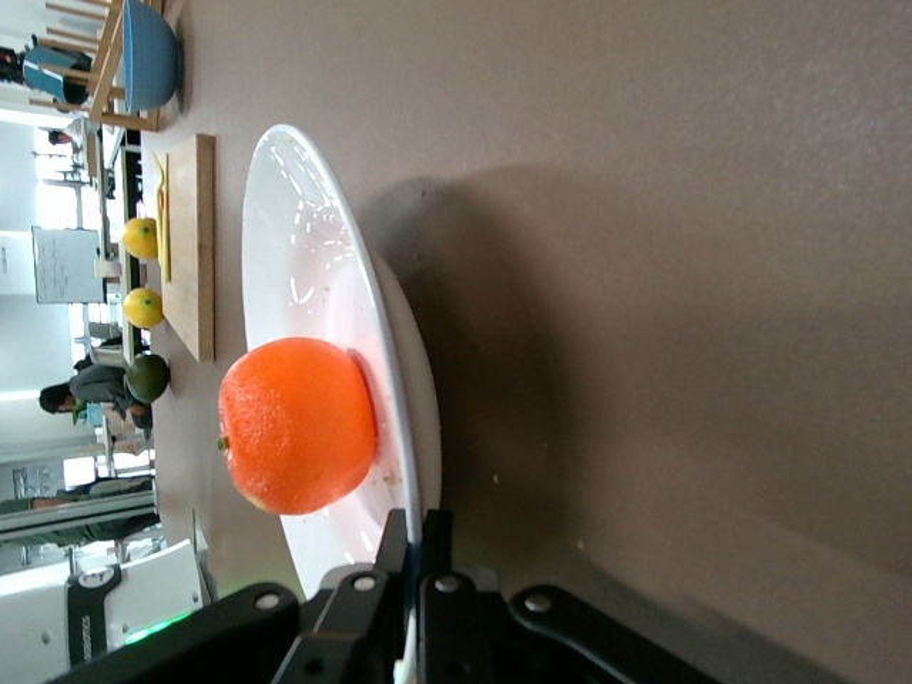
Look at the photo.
Query: Which way should the camera turn, right or left, for the plate @ (315, 284) to leave the frame before whatever is at the centre of the current view does?
Result: right
Query: Say the plate @ (315, 284) is blown rightward. Does it drift toward the middle or the edge of the image?
Result: the middle
